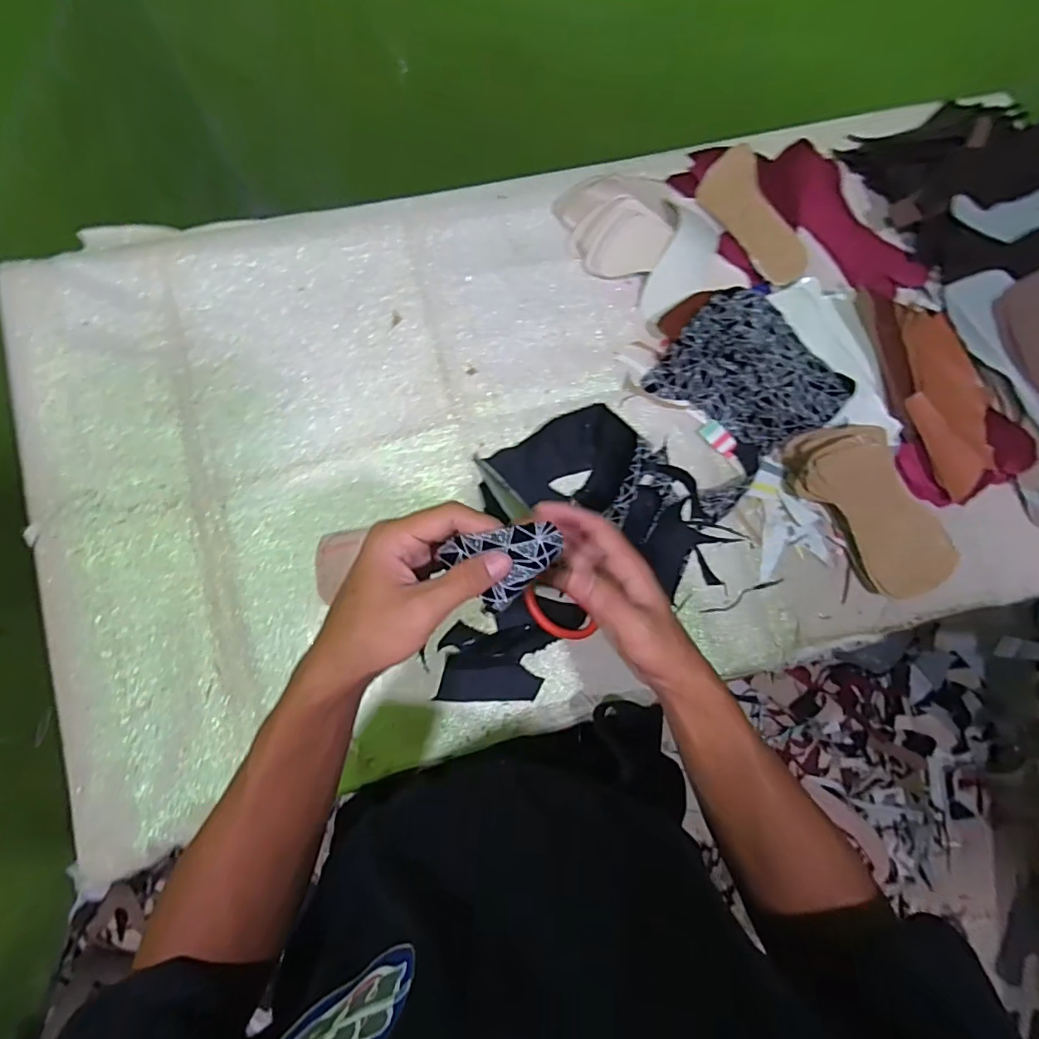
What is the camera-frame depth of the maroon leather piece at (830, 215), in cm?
67.7
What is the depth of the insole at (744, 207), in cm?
65.8
